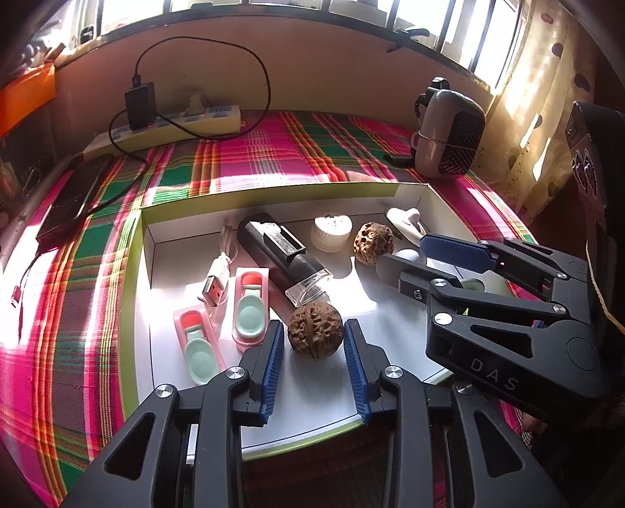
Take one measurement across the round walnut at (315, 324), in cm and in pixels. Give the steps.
Physical size ~ 2.9 cm
Edges: (315, 301), (315, 360)
Size in the image = 360 - 301 = 59 px
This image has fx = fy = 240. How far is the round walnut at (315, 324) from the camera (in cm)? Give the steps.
Distance from the camera = focal length * physical size / size in the image = 240 * 2.9 / 59 = 11.8 cm
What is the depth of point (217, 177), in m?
0.212
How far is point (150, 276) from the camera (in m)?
0.134
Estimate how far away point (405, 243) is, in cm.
19.1
